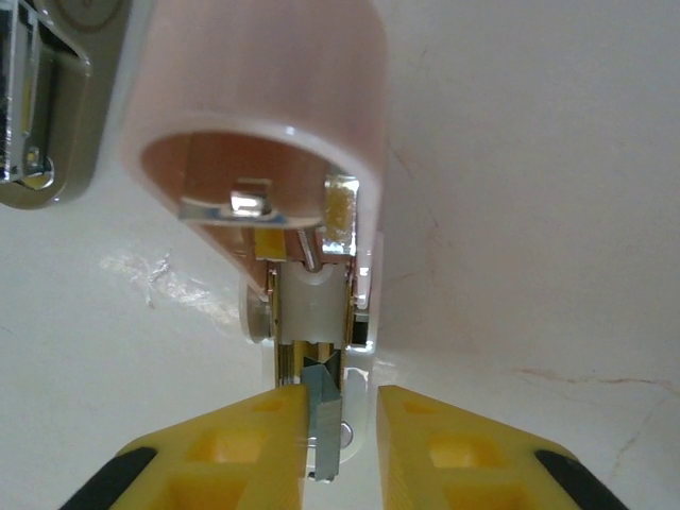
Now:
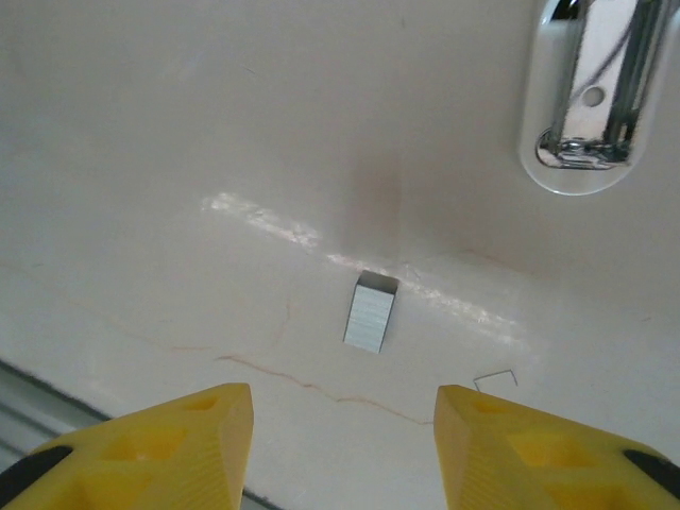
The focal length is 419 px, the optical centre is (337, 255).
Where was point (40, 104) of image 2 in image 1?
out of view
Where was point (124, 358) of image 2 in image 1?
out of view
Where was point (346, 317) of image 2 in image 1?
out of view
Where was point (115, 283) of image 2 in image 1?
out of view
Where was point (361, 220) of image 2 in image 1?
hidden
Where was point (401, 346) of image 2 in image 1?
out of view
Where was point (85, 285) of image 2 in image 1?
out of view
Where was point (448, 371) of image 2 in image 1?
out of view
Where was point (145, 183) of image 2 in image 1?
out of view
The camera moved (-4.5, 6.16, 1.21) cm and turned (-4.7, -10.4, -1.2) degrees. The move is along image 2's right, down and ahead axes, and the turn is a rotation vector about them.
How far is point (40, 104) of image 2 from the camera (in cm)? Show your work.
Match in image 1: out of view, so can't triangulate
Depth ≈ 14.1 cm
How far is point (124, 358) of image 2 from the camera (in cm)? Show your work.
Match in image 1: out of view, so can't triangulate
Depth ≈ 17.5 cm
